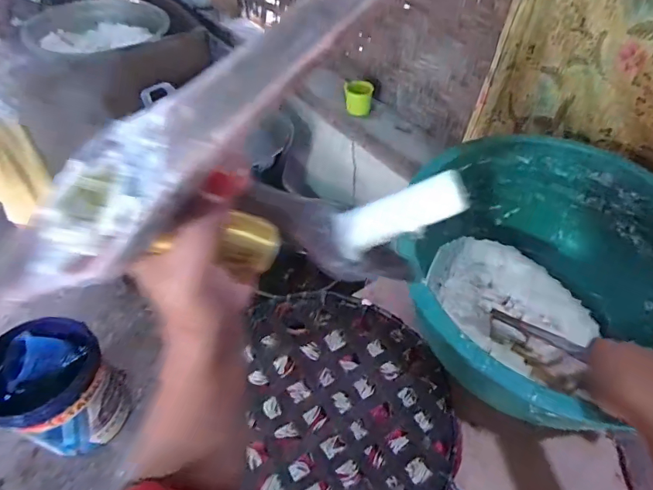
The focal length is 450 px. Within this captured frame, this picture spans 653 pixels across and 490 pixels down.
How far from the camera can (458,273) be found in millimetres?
682

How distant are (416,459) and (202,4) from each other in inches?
71.05

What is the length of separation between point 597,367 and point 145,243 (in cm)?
46.4

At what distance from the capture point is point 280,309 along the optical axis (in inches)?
27.18

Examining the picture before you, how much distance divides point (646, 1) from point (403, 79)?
0.681 metres

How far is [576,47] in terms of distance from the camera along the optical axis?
0.681m

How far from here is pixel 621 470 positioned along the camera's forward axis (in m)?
0.571

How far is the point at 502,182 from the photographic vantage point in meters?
0.742

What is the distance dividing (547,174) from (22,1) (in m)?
1.710

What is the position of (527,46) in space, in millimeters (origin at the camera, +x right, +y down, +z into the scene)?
(359, -353, 766)

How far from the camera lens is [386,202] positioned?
342 mm

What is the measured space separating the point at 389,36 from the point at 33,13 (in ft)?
4.012

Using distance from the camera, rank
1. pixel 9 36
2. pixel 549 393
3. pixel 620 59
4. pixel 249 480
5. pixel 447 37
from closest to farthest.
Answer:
pixel 549 393, pixel 249 480, pixel 620 59, pixel 447 37, pixel 9 36

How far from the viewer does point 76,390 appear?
1358 millimetres

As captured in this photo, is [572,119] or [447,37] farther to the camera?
[447,37]

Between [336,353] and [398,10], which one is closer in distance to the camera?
[336,353]

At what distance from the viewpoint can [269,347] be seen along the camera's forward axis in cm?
66.6

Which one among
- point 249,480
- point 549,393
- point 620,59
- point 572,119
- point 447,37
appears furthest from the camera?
point 447,37

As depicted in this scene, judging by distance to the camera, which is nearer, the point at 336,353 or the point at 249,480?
the point at 249,480

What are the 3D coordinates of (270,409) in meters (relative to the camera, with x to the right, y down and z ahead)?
(-0.072, 0.216, 0.595)

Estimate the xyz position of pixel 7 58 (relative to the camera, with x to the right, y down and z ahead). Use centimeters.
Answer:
(-99.7, -58.6, 150.7)

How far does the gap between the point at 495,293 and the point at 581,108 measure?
14.91 inches

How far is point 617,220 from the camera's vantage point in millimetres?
696
